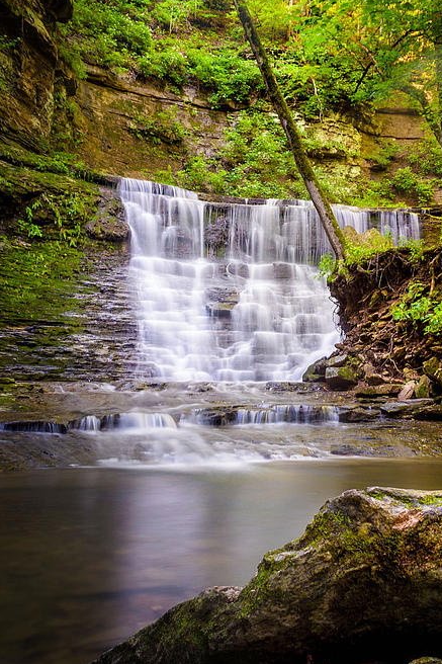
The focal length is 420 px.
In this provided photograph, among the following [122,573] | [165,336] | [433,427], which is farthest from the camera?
[165,336]

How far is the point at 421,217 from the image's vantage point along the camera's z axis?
16.6 meters

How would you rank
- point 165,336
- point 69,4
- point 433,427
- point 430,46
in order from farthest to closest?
1. point 69,4
2. point 165,336
3. point 430,46
4. point 433,427

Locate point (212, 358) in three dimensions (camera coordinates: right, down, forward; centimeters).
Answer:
(-18, 63, 1073)

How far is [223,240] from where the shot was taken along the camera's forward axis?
15359 millimetres

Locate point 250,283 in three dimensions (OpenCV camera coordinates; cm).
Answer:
(102, -167, 1432)

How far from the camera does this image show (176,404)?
23.7 ft

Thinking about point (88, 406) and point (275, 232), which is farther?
point (275, 232)

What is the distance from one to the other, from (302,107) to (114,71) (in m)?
9.12

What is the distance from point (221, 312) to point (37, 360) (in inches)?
208

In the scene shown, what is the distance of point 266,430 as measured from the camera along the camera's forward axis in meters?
6.15

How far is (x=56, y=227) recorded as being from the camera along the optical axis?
11.2m

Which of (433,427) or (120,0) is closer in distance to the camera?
(433,427)

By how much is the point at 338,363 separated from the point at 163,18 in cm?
2063

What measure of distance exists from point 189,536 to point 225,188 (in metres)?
17.4

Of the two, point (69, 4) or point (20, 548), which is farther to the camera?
point (69, 4)

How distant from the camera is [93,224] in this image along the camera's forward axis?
12306 millimetres

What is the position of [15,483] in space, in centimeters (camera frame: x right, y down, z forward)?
(-177, 129, 397)

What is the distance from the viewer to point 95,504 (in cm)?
346

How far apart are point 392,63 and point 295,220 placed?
8.75 m

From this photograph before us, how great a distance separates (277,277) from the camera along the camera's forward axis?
1496 cm

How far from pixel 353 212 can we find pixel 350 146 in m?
6.27

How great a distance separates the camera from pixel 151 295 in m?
11.9
